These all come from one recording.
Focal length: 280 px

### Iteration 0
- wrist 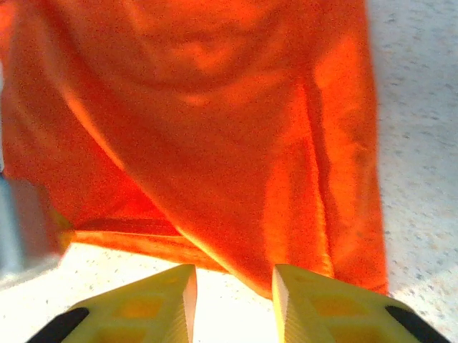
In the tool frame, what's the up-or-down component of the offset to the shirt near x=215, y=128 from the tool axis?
up 0.001m

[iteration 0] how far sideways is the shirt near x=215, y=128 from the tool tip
left 0.015m


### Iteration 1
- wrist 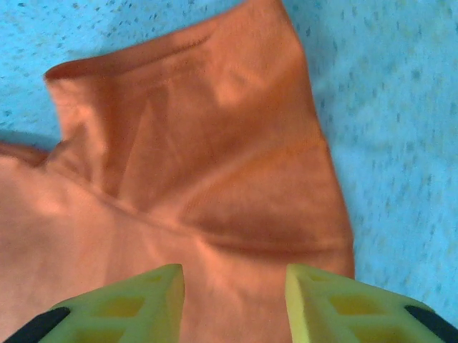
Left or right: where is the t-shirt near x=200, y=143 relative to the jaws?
left


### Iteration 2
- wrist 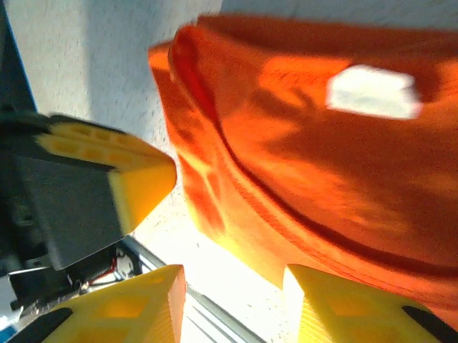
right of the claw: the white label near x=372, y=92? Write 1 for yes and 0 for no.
1

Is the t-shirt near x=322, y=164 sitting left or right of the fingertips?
right

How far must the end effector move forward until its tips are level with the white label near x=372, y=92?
around 0.022m

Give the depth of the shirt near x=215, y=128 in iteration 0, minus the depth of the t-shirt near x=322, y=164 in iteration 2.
0.125m

